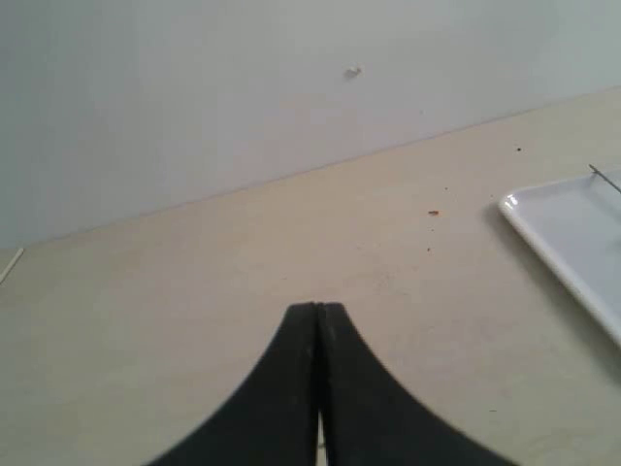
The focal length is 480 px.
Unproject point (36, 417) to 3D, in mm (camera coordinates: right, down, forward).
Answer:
(-223, 169, 395)

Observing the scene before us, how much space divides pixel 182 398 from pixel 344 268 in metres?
0.189

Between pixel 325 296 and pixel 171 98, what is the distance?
342 mm

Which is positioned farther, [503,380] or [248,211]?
[248,211]

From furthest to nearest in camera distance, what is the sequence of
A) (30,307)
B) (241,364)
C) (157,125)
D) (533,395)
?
(157,125), (30,307), (241,364), (533,395)

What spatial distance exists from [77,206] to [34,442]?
367mm

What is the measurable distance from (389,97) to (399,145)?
0.242 feet

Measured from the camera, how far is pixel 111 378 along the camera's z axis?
415mm

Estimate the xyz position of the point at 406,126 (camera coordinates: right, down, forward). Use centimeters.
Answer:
(14.1, -12.2, 69.1)

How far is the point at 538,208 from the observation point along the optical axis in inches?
19.23

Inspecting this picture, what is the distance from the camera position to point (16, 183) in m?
0.641

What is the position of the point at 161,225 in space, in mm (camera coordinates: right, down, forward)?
(-200, 20, 652)

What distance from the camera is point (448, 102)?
68.3 cm

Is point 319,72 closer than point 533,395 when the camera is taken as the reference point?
No

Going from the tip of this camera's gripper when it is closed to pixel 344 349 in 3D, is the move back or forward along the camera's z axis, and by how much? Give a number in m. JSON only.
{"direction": "back", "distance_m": 0.028}

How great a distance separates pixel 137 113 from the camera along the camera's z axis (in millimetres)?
619

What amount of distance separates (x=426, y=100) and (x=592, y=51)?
0.797 ft

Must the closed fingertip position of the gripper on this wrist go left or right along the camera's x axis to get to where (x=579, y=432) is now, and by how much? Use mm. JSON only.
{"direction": "right", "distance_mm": 159}

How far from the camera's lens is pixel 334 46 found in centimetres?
62.1

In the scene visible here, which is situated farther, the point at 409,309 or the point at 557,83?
the point at 557,83

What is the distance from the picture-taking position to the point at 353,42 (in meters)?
0.623

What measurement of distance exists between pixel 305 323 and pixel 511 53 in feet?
2.200

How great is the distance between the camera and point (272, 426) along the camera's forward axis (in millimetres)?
68

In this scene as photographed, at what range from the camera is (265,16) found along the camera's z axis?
58.8cm

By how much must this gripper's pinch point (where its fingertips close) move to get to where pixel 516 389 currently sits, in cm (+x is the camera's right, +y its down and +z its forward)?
(13.6, 8.6, 19.9)

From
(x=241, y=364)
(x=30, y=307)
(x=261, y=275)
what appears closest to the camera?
(x=241, y=364)

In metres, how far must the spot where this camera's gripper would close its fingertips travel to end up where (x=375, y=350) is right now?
0.271
